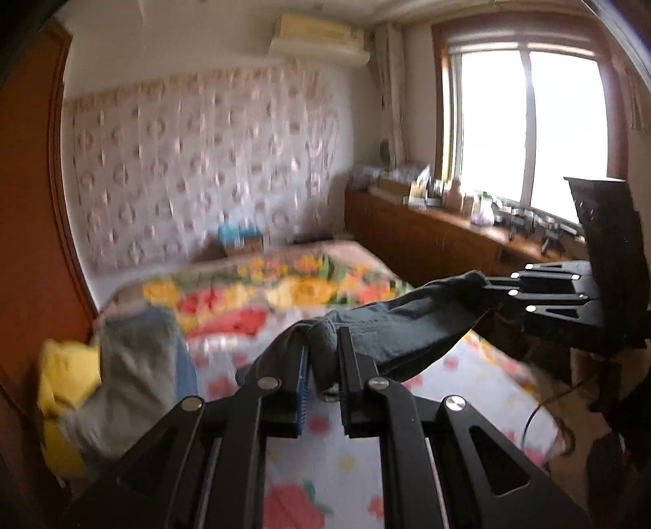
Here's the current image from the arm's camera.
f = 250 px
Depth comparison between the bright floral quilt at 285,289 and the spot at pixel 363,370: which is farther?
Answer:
bright floral quilt at 285,289
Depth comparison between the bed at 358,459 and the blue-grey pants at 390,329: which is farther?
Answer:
bed
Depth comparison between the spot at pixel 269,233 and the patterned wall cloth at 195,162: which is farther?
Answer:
spot at pixel 269,233
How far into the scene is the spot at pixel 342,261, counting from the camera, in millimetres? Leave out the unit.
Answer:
1418
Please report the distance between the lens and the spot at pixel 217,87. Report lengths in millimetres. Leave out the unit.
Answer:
1382
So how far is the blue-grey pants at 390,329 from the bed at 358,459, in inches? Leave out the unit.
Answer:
8.5
